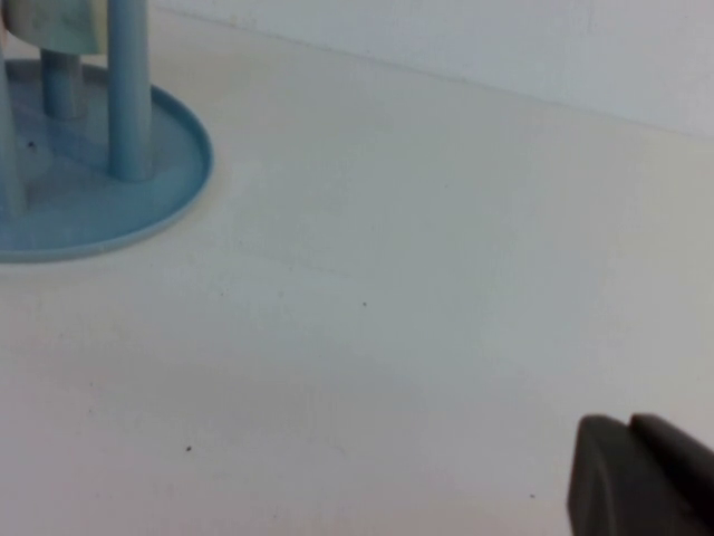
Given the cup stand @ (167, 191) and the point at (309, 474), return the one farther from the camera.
the cup stand @ (167, 191)
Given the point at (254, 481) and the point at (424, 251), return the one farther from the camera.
the point at (424, 251)
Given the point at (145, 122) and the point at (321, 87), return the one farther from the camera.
the point at (321, 87)
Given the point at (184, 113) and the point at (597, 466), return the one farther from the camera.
the point at (184, 113)
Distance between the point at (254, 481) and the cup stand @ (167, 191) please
around 186mm
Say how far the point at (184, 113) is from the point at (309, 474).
around 264mm
